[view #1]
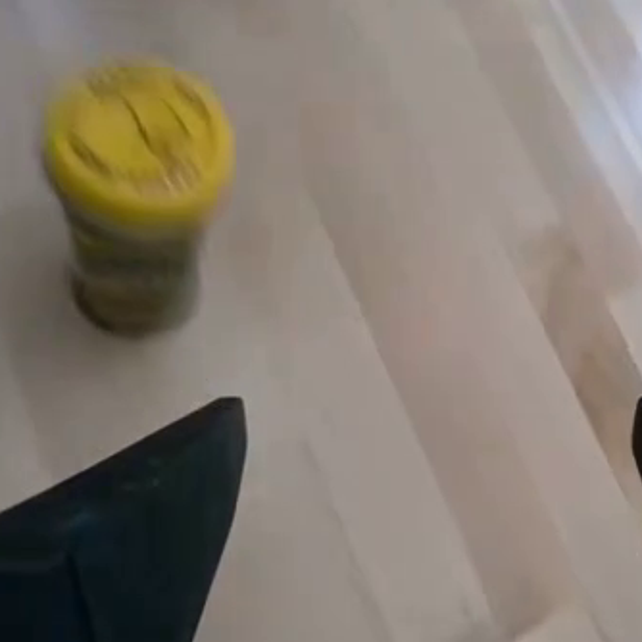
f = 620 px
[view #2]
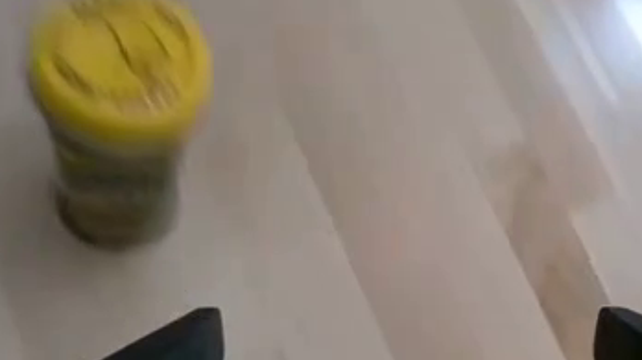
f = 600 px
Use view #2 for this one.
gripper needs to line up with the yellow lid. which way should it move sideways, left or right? left
